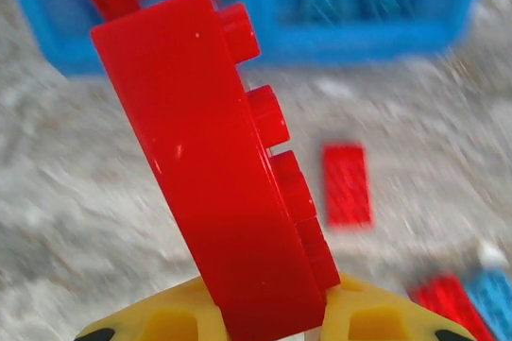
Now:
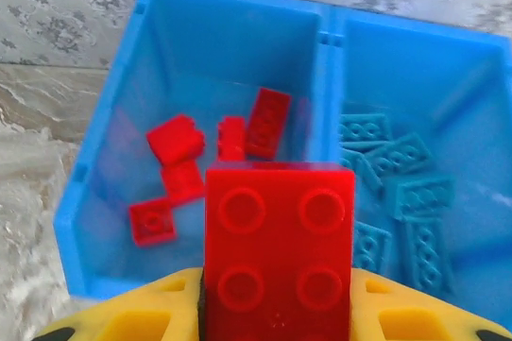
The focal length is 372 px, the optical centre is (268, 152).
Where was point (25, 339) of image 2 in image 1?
[26, 131]
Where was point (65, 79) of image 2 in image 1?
out of view
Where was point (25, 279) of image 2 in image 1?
[13, 87]
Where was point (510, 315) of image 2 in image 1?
out of view
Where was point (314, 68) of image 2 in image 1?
out of view
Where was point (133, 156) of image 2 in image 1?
out of view
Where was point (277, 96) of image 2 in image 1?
out of view
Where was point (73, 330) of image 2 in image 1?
on the gripper
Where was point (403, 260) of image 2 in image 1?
[362, 3]
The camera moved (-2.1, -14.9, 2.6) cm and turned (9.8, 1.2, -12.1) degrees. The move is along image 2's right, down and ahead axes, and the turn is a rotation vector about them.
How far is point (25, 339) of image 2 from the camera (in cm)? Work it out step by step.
In image 1: (26, 131)
Lens distortion: small
Without the rotation = (26, 131) rotated by (-9.8, -1.2, 12.1) degrees = (20, 143)
Parallax in y = 143 - 339 = -196 px
Pixels from centre = 143 - 152 = -9 px
Depth = (focal length * move down - pixels from centre * move ahead) / parallax = (372 * (-14.9) - (-9) * 2.6) / (-196) = (-5542.8 - (-23.4)) / (-196) = -5519.4 / (-196) = 28.2 cm
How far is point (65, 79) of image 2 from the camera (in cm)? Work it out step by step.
In image 1: out of view, so can't triangulate
Estimated depth ~ 37.4 cm
